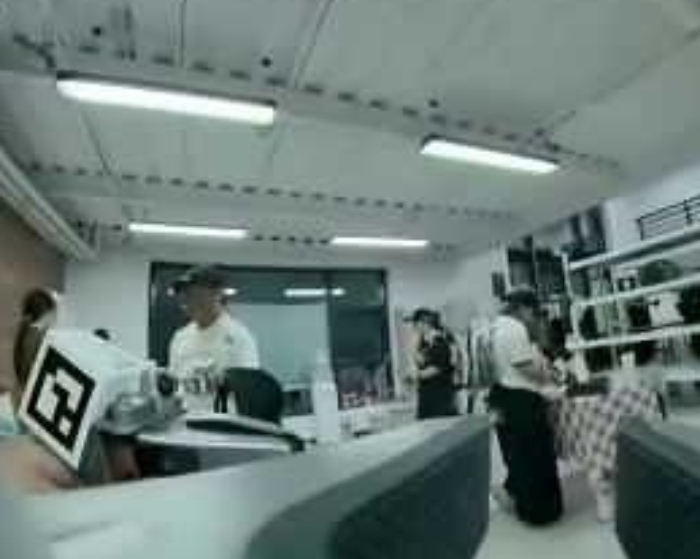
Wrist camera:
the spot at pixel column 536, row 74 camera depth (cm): 232
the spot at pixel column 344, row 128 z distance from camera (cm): 289
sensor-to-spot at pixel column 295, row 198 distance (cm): 474
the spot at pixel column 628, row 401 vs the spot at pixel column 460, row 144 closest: spot at pixel column 628, row 401
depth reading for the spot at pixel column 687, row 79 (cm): 200
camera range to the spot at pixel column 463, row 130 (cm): 312
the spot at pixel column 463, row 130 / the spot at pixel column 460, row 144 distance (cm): 52
